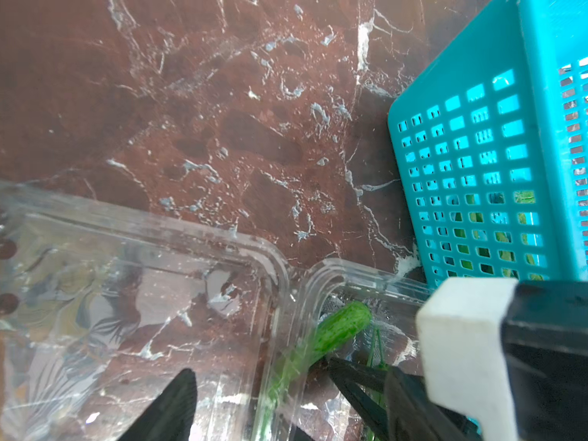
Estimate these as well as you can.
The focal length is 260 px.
how far is the container at 77,297 off the gripper centerline, left or right? Answer in cm. -> 9.6 to the left
how far is the teal basket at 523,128 off the gripper centerline, left or right? Answer in cm. -> 10.4 to the right
i need the depth for the container at 77,297
Answer in cm. -> 11.8
Which one, up or down in the camera frame, makes the tool point straight at the teal basket? -> up
After going 3 cm forward, am I still short of the teal basket? (Y/N) -> Y
